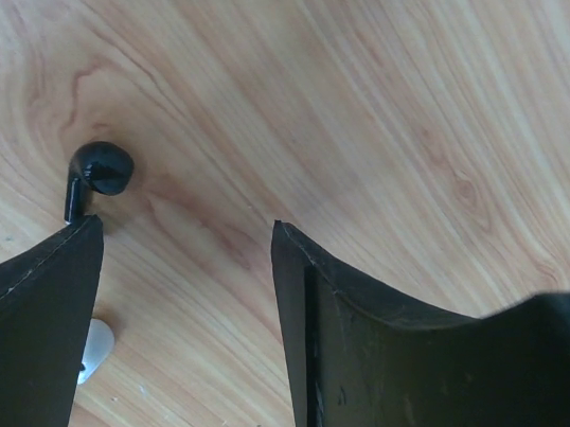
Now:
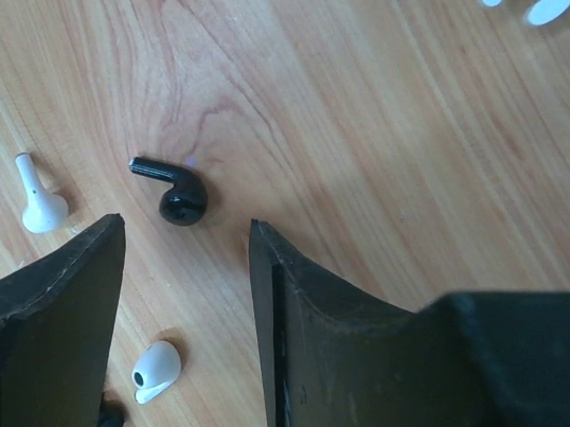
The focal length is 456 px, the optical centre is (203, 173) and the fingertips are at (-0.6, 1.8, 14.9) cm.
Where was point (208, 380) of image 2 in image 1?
[143, 338]
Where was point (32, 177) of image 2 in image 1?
out of view
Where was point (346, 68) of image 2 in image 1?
[220, 2]
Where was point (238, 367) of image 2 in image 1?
[183, 325]
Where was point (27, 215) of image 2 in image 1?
out of view
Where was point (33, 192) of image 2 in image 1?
out of view
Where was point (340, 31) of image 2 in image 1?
out of view
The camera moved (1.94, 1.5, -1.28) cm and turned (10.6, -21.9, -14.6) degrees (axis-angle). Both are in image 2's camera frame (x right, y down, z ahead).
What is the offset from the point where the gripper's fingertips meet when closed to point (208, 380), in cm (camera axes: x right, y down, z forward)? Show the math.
In image 1: (143, 338)
Lens distortion: small
Without the rotation = (143, 338) rotated by (-10.6, 21.9, 14.6) degrees = (265, 443)
Parallax in y = 443 − 380 = 63 px
Pixels from centre = 443 − 173 = 270 px
Depth = (focal length × move down − pixels from centre × move ahead) ÷ parallax = (456 × 1.5 − 270 × (-1.28)) ÷ 63 = (684 − (-345.6)) ÷ 63 = 1029.6 ÷ 63 = 16.3 cm
Right of the camera = (x − centre x) × depth ÷ focal length = (208 − 203) × 16.3 ÷ 456 = 0.2 cm
Down from the camera = (y − centre y) × depth ÷ focal length = (380 − 173) × 16.3 ÷ 456 = 7.4 cm
Offset = (right, down, depth) − fingertips = (0.2, 7.4, 16.3) − (-0.6, 1.8, 14.9) = (0.8, 5.6, 1.4) cm
If I closed now, would that point be between the fingertips? no
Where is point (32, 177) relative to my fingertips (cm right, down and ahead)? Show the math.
In image 1: out of view, so can't triangulate
Depth ≈ 16.9 cm
Right of the camera = (x − centre x) × depth ÷ focal length = (32 − 203) × 16.9 ÷ 456 = -6.3 cm
Down from the camera = (y − centre y) × depth ÷ focal length = (177 − 173) × 16.9 ÷ 456 = 0.1 cm
Offset = (right, down, depth) − fingertips = (-6.3, 0.1, 16.9) − (-0.6, 1.8, 14.9) = (-5.7, -1.7, 2.0) cm
If I closed now, would that point be between the fingertips? no
